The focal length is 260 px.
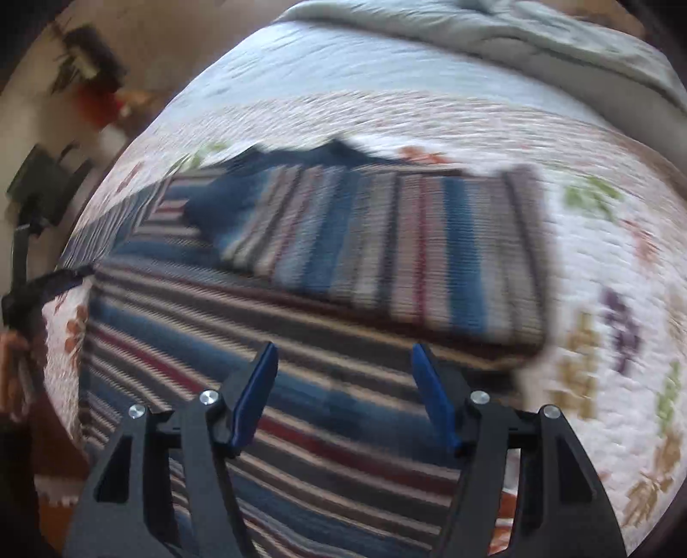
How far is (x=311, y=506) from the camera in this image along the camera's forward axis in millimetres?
142

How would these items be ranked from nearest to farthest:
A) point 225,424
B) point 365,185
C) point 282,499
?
point 225,424 → point 282,499 → point 365,185

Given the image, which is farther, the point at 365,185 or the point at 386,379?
the point at 365,185

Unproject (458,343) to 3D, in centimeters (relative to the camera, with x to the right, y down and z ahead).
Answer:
(7.8, 4.2, 16.7)

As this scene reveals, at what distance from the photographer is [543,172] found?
23.1 centimetres

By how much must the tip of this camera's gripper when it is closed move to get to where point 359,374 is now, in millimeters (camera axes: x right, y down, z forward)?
(8, 27, 47)

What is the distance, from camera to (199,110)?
0.496 metres

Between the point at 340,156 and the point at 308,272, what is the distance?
0.484 feet

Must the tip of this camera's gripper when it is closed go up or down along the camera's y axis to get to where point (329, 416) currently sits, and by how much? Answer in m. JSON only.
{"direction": "down", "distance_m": 0.057}

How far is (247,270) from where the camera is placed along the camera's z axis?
0.231 metres

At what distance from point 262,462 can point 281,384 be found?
0.067 m

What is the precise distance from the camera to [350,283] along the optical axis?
204 mm

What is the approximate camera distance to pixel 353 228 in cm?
22.8

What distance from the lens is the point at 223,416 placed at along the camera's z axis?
0.069 m

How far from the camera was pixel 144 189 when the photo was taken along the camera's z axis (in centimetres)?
34.6

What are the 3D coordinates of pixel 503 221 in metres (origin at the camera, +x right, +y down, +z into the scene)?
(0.140, -0.055, 0.201)

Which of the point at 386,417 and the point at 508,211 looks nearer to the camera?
the point at 386,417

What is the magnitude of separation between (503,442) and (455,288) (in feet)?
0.467

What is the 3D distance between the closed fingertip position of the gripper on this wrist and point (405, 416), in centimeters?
7.2

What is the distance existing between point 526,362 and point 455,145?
257 mm

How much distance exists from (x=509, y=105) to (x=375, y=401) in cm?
46.5

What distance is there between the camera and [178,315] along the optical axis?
0.227m

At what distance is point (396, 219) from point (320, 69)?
532 millimetres

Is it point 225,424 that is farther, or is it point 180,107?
point 180,107

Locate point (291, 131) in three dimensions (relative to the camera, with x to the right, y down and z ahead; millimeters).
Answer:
(-83, -231, 349)

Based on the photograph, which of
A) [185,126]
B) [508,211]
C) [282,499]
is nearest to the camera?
[282,499]

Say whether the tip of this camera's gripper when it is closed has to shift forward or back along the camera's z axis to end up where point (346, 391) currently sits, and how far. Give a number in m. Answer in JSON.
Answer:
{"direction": "forward", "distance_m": 0.044}
